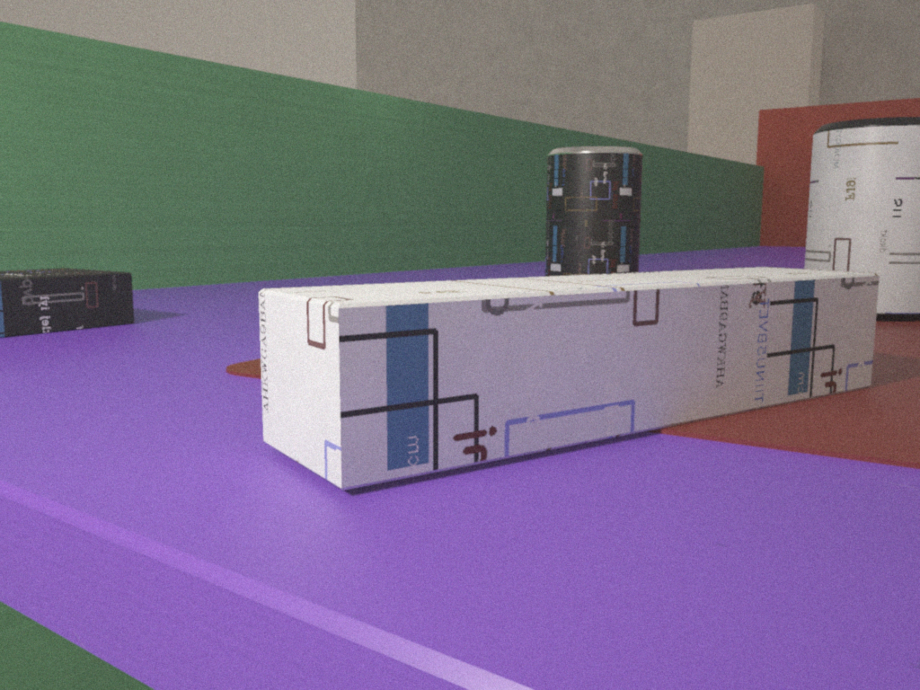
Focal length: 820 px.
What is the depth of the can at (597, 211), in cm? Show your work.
Physical span ≈ 7.1 cm
Opposite edges: (547, 210), (640, 212)
Span in pixels = √((640 - 547)² + (212 - 210)²) = 93 px
Distance from the camera = focal length · physical span / span in pixels = 820 · 7.1 / 93 = 62.6 cm
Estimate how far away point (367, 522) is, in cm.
15.1
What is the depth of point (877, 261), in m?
0.45
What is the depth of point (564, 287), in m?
0.20
